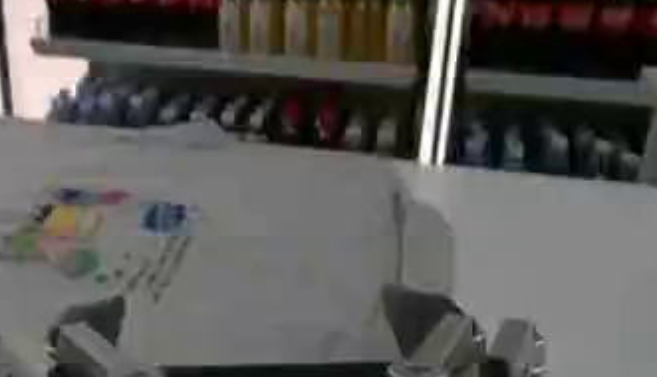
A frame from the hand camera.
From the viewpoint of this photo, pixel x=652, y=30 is 131.2 centimeters away.
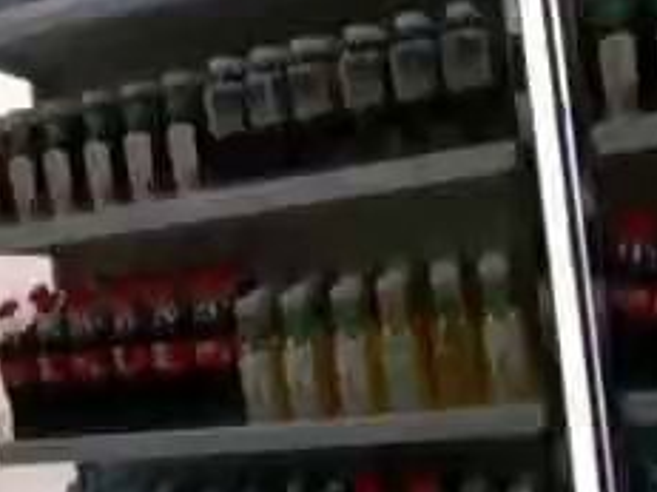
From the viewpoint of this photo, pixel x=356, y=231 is 171.8 centimeters away.
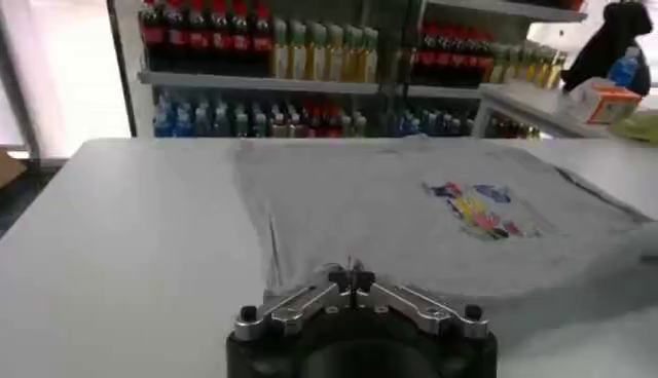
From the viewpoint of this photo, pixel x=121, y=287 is 29.2 centimeters away.
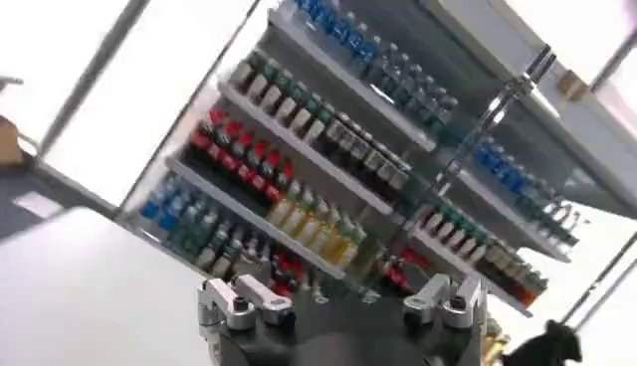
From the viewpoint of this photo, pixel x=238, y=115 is 158.8 centimeters away.
